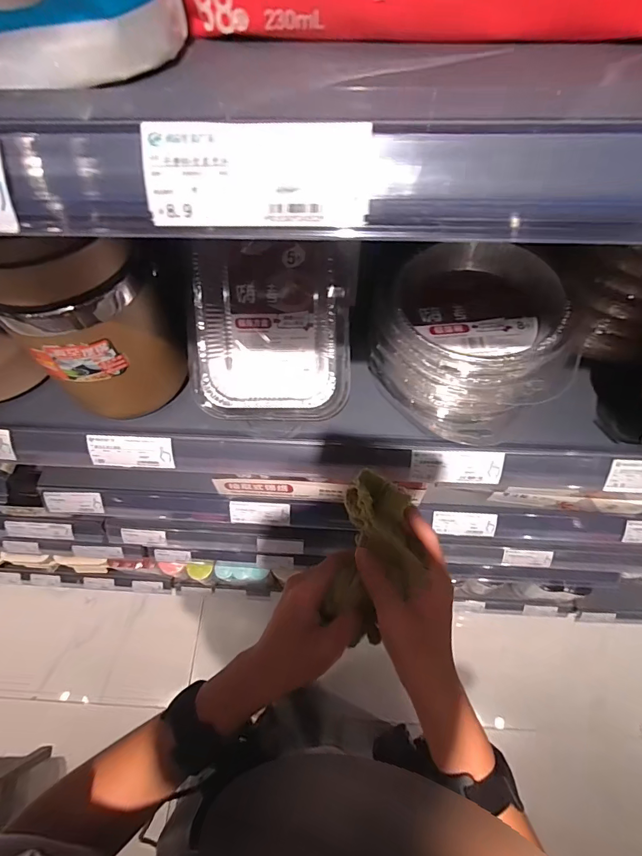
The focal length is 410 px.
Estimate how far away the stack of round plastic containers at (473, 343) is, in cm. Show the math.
Endpoints: (368, 362), (578, 362)
Physical span ≈ 21.2 cm
Span in the image = 578 − 368 = 210 px
Depth = focal length × physical span / span in the image = 410 × 21.2 / 210 = 41.4 cm
